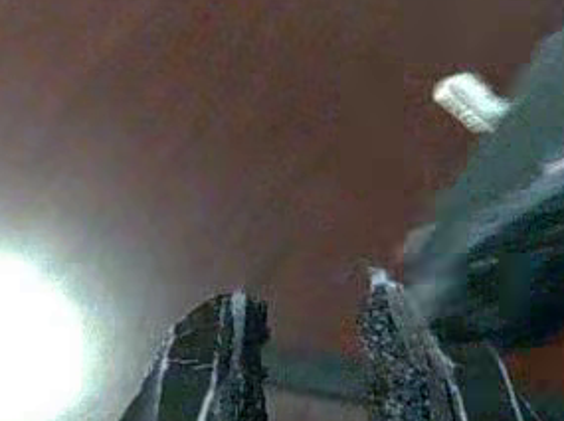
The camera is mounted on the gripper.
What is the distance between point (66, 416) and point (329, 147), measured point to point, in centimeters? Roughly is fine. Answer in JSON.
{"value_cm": 8}
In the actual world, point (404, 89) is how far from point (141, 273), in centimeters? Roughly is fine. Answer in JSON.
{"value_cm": 7}
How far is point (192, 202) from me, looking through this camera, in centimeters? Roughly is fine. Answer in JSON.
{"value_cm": 17}
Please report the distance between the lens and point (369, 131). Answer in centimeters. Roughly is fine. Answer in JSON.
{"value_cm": 17}
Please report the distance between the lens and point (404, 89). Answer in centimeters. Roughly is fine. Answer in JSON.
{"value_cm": 17}
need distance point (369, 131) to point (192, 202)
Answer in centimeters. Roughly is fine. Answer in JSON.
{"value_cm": 4}
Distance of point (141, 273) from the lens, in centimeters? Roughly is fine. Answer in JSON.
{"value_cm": 17}
